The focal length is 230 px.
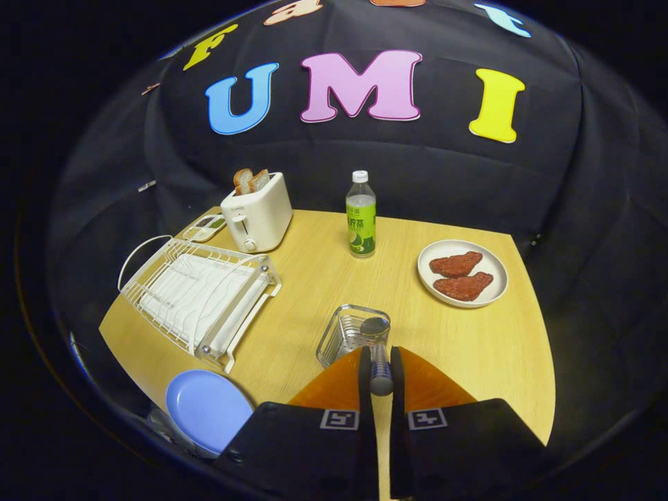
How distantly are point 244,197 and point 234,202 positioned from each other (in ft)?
0.088

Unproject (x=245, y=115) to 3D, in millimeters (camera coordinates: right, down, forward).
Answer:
(-333, -513, 597)

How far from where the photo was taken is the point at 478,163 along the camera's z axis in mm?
523

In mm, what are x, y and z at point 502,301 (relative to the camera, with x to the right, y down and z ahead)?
(325, 116, 348)

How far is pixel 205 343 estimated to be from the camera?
28.7 centimetres

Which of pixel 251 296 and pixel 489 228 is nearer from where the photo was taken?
pixel 251 296

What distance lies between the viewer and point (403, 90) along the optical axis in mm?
443

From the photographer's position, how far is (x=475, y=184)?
57.2 centimetres

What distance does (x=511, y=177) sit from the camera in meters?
0.509

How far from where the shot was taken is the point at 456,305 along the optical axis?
35.5cm

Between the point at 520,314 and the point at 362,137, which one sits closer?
the point at 520,314

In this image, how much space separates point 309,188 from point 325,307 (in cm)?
49.5

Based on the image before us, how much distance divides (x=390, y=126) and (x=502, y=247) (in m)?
0.487

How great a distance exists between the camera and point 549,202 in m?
0.504

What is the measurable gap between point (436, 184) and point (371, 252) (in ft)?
1.111

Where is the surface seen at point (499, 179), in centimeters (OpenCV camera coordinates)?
(49.1, -26.4, 53.0)

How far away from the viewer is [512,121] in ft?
1.279

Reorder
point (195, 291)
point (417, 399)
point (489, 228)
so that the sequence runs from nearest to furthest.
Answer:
point (417, 399)
point (195, 291)
point (489, 228)

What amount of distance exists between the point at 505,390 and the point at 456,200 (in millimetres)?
619

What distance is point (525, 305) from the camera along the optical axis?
32.5 cm

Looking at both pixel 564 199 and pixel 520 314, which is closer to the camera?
pixel 520 314

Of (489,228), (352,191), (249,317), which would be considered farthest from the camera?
(489,228)

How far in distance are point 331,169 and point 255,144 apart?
299 mm
